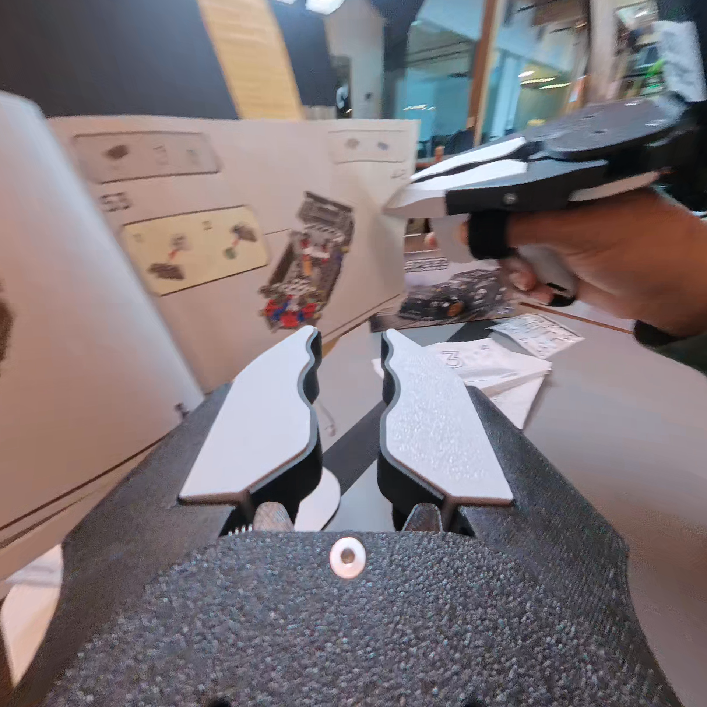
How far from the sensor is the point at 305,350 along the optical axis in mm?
108

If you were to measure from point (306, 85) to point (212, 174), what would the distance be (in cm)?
25.2

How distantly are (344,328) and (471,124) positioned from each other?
19.081 feet

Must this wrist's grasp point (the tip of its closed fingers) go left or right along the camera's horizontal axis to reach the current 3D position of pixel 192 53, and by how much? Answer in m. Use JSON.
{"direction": "left", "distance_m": 0.074}

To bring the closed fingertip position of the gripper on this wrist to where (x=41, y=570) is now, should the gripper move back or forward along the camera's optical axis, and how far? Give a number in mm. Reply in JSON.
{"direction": "forward", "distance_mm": 91}

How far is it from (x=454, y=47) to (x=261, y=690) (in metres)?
7.376

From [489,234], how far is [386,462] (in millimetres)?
161

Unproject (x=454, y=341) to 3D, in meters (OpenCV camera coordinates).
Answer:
(0.164, -0.019, 0.482)

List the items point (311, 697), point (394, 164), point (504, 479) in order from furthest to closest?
1. point (394, 164)
2. point (504, 479)
3. point (311, 697)

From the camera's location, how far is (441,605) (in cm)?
4.4

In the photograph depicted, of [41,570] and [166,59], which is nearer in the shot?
[166,59]

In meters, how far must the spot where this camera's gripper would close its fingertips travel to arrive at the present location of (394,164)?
0.135

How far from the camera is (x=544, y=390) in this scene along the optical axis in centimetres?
38.5

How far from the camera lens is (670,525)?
250 mm

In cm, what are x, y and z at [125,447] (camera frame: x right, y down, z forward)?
(-8.7, 3.6, 11.4)

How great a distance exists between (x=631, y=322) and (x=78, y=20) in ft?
2.303

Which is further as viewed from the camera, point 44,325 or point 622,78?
point 622,78

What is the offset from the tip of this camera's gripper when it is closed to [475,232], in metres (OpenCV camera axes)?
(0.074, -0.063, 0.034)

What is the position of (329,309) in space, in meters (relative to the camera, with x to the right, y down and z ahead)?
(-0.016, -0.029, 0.195)

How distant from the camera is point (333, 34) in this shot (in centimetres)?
435.9

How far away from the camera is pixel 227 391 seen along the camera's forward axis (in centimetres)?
8.9

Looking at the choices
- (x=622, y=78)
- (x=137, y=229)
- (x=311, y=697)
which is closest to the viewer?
(x=311, y=697)

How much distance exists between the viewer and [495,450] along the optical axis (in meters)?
0.072

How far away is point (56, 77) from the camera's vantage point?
10.7cm

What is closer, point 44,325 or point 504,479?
point 504,479

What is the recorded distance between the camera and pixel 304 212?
174 millimetres
